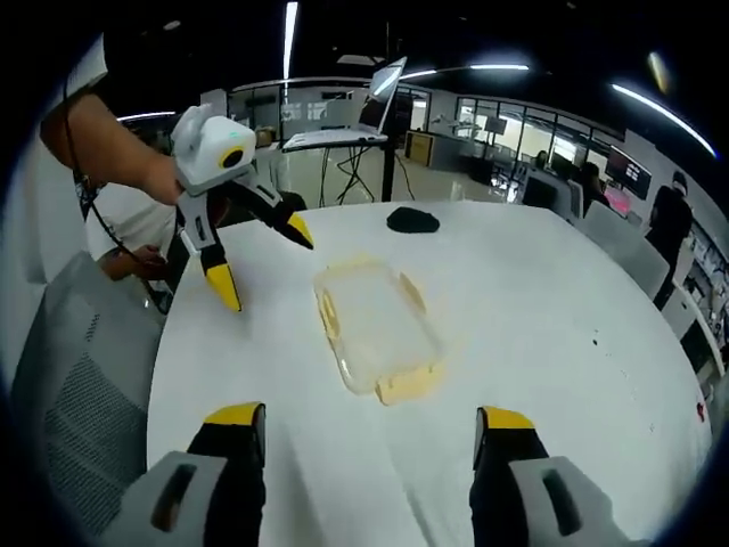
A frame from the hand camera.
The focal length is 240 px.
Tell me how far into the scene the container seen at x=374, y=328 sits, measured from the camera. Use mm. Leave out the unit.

258

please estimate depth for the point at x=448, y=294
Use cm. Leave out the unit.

30.7

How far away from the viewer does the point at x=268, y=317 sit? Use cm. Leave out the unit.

26.5

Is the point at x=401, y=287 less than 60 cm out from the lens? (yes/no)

Yes

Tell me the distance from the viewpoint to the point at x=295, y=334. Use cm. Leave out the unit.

24.9

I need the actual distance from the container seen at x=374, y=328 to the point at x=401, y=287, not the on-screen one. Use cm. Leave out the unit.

7.9

